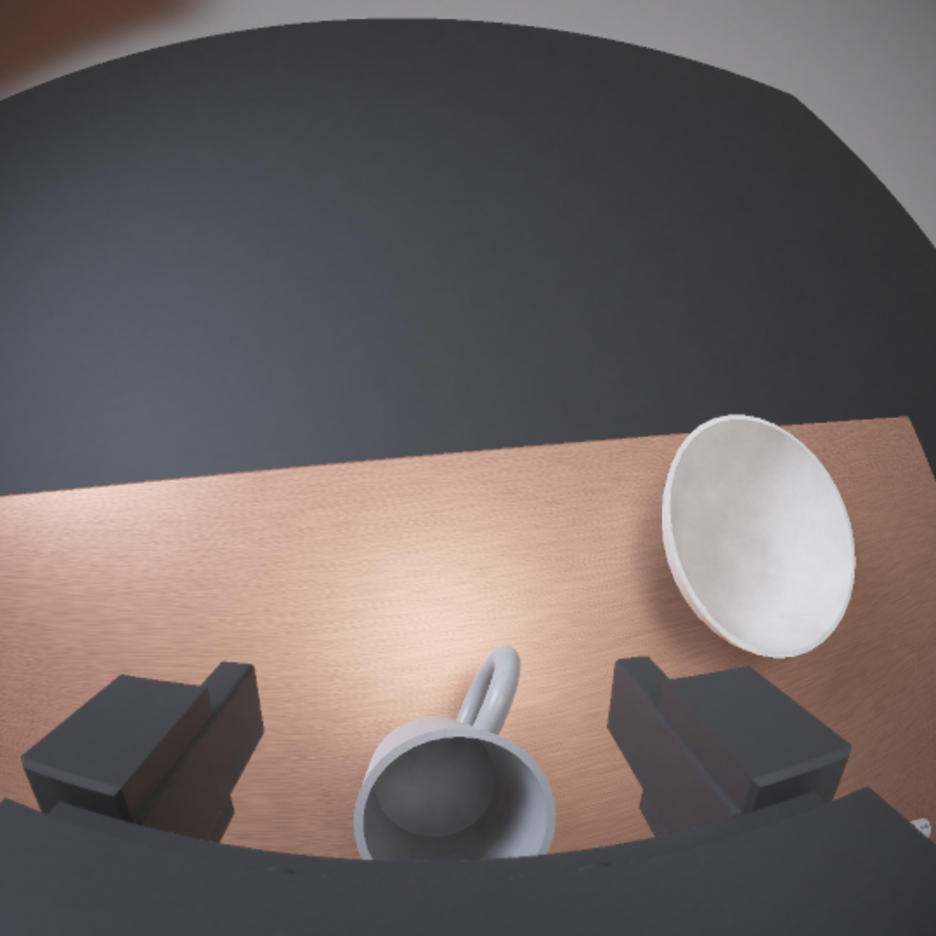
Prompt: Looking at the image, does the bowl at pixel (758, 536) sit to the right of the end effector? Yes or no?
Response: yes

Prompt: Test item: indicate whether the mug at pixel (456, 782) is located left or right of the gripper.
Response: right

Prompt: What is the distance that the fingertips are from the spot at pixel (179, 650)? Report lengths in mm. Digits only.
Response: 200

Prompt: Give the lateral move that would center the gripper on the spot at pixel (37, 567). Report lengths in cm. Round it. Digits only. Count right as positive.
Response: -24

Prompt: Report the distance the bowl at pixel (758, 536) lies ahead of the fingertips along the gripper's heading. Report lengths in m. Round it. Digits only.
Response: 0.19

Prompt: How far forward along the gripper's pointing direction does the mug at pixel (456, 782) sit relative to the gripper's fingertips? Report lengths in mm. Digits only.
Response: 112

